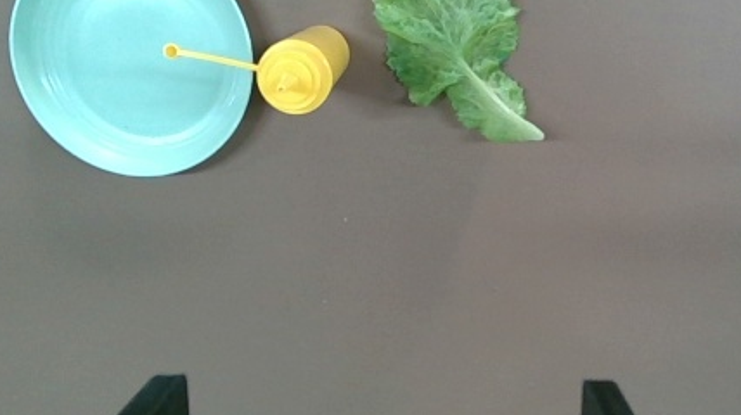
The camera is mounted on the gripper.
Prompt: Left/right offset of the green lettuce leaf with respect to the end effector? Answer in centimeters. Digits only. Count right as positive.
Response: 2.8

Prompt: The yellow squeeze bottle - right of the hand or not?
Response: no

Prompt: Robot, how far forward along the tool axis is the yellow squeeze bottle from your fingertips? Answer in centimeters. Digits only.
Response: 26.2

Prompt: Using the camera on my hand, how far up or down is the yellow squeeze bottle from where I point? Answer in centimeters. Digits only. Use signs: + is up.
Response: 8.2

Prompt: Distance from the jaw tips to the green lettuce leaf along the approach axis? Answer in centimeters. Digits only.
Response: 38.8

